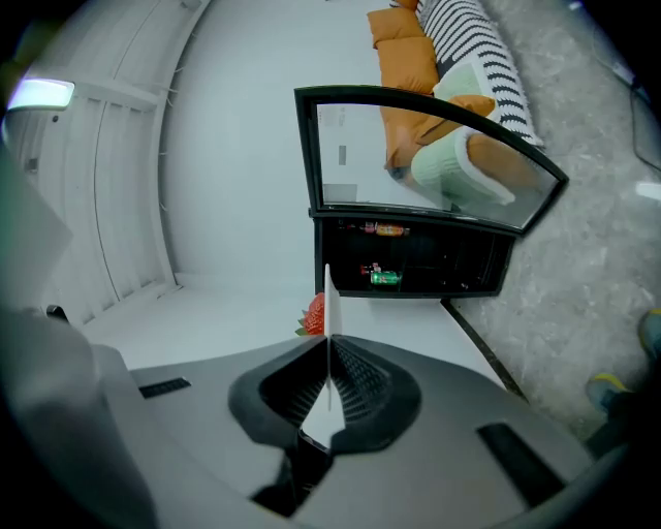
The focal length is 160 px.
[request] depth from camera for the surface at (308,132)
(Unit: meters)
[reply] Maybe 0.318 meters.
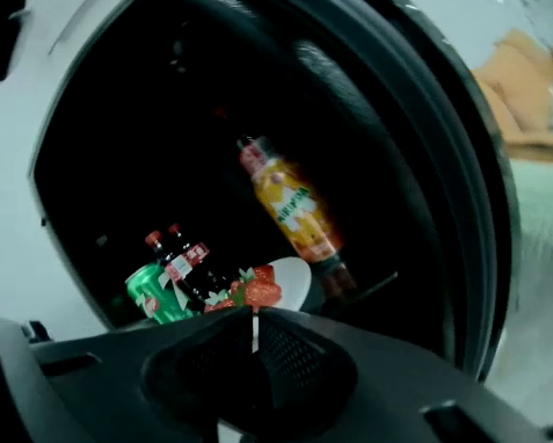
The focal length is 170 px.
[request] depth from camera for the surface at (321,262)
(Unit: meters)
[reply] Maybe 0.177 meters.
